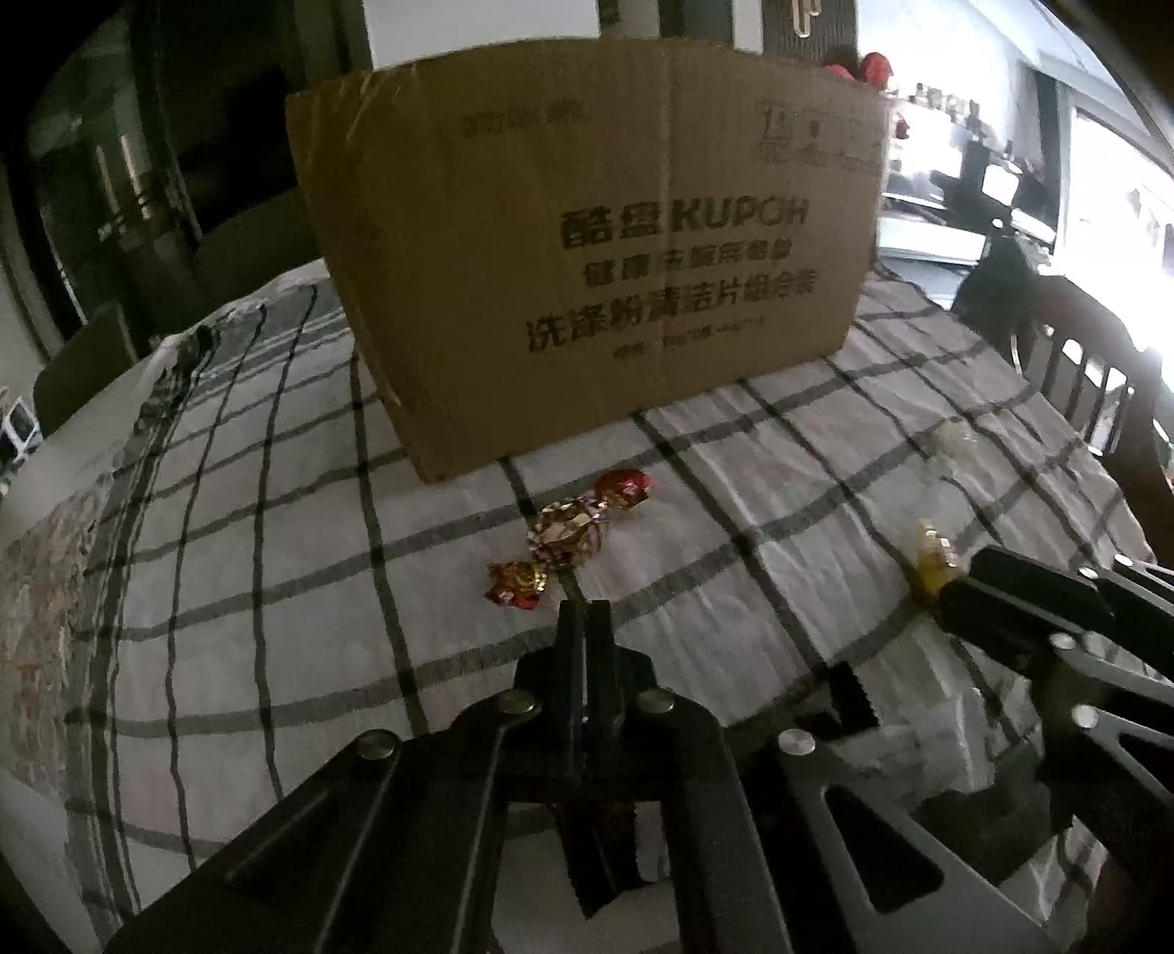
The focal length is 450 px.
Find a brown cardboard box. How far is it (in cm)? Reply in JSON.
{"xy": [564, 236], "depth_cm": 11.7}
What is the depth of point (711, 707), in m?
0.116
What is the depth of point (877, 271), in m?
0.292
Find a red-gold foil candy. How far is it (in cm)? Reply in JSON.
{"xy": [519, 581], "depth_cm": 14.4}
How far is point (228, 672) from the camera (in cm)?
12.7
